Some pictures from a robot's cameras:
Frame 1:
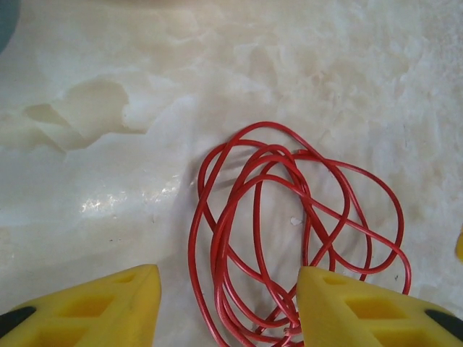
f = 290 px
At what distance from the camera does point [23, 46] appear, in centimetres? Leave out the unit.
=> 11
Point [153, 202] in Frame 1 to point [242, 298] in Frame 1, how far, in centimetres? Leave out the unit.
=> 7
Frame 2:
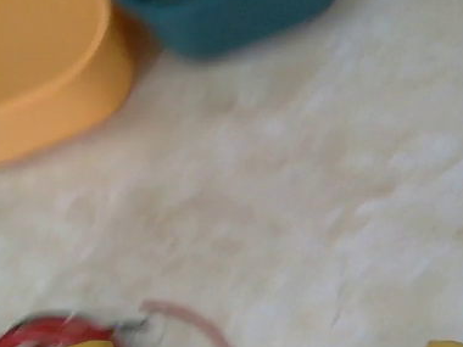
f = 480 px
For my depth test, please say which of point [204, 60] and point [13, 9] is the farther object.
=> point [13, 9]
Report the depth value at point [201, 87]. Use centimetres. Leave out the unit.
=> 34
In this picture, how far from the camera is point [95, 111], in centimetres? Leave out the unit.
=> 32
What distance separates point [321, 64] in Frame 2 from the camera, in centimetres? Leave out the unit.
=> 32
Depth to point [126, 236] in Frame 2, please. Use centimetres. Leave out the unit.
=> 30
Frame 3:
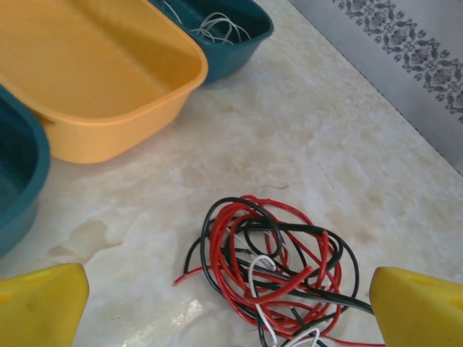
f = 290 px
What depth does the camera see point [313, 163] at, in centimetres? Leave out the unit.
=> 35
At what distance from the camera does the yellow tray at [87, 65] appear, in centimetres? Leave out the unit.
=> 28
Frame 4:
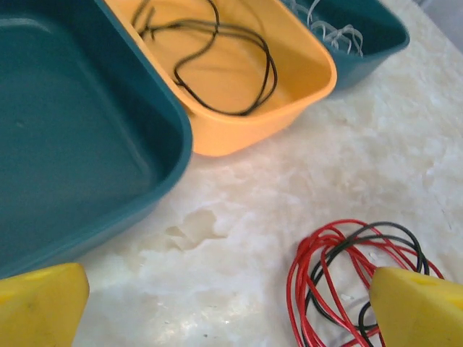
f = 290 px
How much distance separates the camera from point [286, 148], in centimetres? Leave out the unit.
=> 28
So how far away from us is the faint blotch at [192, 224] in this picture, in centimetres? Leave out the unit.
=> 21
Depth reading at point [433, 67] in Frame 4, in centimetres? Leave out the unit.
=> 46
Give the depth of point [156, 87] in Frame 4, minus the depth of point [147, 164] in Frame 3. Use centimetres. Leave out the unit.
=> -7
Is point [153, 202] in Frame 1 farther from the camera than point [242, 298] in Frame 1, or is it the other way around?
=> point [242, 298] in Frame 1
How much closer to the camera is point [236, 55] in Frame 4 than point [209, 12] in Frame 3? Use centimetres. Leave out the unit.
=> 10
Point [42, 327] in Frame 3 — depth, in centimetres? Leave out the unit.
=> 7
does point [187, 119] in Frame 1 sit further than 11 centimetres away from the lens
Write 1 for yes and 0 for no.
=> 1
